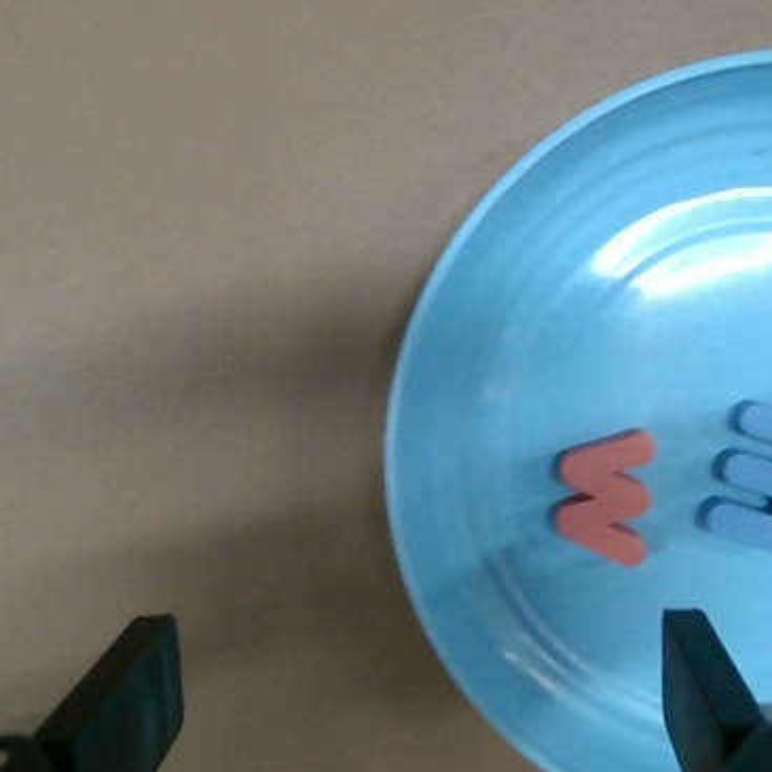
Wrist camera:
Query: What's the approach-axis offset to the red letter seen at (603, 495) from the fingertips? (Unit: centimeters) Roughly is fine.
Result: About 5 centimeters.
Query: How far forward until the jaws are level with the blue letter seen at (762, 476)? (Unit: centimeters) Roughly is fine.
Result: Around 5 centimeters to go.
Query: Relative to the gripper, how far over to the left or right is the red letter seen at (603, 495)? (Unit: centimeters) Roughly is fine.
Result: Roughly 4 centimeters right.
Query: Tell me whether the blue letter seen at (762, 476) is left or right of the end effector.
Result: The blue letter seen at (762, 476)? right.
